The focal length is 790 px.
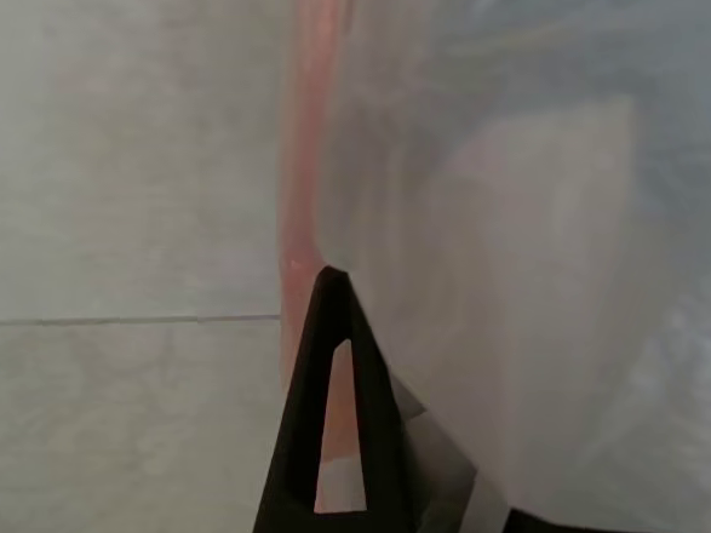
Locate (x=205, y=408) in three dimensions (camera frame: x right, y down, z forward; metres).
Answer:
(-0.080, 0.075, 0.413)

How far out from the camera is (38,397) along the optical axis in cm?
40.2

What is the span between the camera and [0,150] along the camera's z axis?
35.8 cm

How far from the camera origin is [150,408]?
1.345 ft

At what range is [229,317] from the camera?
1.298 feet

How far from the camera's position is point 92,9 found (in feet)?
1.119

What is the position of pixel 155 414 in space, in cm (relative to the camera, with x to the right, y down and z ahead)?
(-10.6, 7.9, 41.1)

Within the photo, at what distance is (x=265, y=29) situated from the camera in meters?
0.350

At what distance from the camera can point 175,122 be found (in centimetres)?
36.1

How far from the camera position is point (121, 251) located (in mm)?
379

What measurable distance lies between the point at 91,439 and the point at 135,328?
2.77 inches

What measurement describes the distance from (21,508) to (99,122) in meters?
0.219

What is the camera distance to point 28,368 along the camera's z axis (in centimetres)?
39.6

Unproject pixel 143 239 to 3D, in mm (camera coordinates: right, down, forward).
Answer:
(-102, -13, 378)
